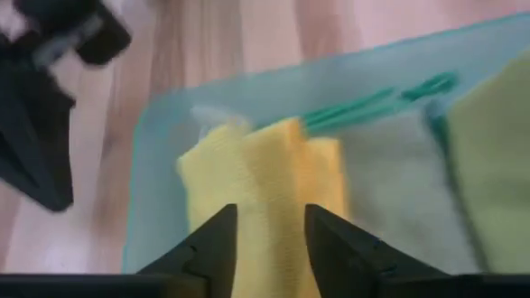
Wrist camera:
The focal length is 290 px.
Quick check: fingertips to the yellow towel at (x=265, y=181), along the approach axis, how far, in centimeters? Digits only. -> 3.3
